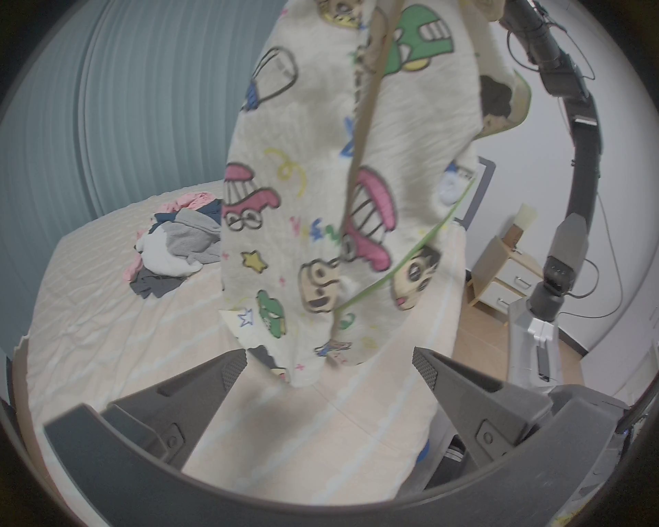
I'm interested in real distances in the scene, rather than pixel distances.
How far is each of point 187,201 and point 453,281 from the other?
2.923ft

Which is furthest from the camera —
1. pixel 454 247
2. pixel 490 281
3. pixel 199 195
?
pixel 490 281

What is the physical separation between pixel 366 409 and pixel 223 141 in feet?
5.667

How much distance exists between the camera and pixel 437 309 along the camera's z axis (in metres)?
0.405

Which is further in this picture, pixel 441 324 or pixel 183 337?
pixel 441 324

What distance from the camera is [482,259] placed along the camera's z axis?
1.050 m

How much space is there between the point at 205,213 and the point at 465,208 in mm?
1359

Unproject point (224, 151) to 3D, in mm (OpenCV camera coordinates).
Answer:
(-839, -901, 1162)

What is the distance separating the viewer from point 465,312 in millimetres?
942

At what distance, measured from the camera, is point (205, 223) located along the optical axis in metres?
0.406

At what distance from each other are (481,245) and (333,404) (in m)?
1.372

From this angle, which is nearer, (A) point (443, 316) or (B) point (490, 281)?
(A) point (443, 316)

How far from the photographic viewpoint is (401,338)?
0.331m

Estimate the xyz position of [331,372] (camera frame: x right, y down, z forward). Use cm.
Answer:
(0.5, 17.9, 26.4)

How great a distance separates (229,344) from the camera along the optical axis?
267 mm

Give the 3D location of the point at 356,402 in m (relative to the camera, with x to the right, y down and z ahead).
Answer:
(0.043, 0.215, 0.229)

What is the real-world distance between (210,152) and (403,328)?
162.8cm

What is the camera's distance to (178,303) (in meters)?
0.302

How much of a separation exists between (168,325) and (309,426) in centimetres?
30.8

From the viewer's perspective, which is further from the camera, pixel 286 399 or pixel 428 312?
pixel 428 312

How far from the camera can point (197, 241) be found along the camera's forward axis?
0.395 m

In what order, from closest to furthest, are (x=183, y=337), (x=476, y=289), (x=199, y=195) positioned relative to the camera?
(x=183, y=337)
(x=199, y=195)
(x=476, y=289)

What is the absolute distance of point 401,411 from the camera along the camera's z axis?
0.220 m
